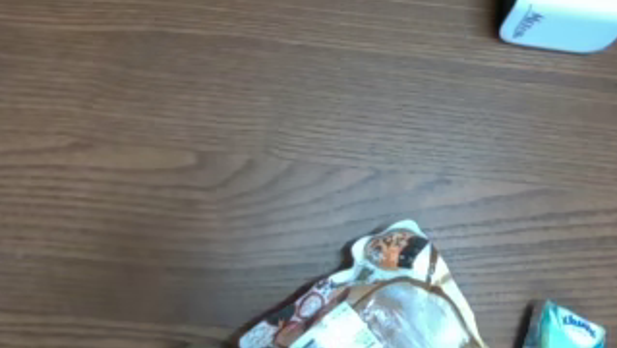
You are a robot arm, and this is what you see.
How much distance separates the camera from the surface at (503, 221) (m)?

0.468

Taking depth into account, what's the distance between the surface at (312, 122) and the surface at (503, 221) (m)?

0.162

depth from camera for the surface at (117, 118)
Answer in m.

0.460

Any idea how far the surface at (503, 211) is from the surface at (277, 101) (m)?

0.189

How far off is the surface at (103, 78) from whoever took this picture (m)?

0.465

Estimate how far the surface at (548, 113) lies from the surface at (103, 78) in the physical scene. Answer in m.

0.334

